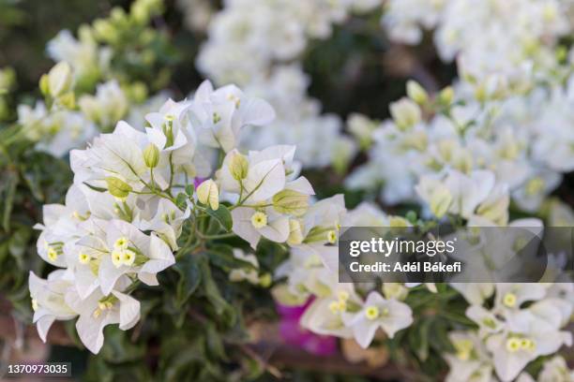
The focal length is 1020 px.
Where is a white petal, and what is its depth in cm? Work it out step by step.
Position in the image: (128, 311)
Opposite edges: (125, 294), (130, 327)
Apparent span = √((130 − 125)² + (327 − 294)²) = 33 px
Physical span ≈ 1.7 cm
Depth = focal length × physical span / apparent span = 1020 × 1.7 / 33 = 52.5 cm
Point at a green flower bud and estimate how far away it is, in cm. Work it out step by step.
Position in the image: (291, 202)
Opposite edges: (272, 200), (308, 204)
Apparent span = √((308 − 272)² + (204 − 200)²) = 36 px
Physical span ≈ 1.9 cm
Depth = focal length × physical span / apparent span = 1020 × 1.9 / 36 = 53.8 cm
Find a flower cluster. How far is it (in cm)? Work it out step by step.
Position in the image: (148, 212)
Opposite edges: (33, 301), (272, 113)
Apparent span = √((272 − 33)² + (301 − 113)²) = 304 px
Physical span ≈ 16.0 cm
Depth = focal length × physical span / apparent span = 1020 × 16.0 / 304 = 53.7 cm
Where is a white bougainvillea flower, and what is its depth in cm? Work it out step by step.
Position in the image: (117, 160)
Opposite edges: (70, 158), (166, 162)
Apparent span = √((166 − 70)² + (162 − 158)²) = 96 px
Physical span ≈ 4.9 cm
Depth = focal length × physical span / apparent span = 1020 × 4.9 / 96 = 52.1 cm
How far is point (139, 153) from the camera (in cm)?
52.5
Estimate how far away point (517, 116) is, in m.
0.774
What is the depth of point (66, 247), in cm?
53.5
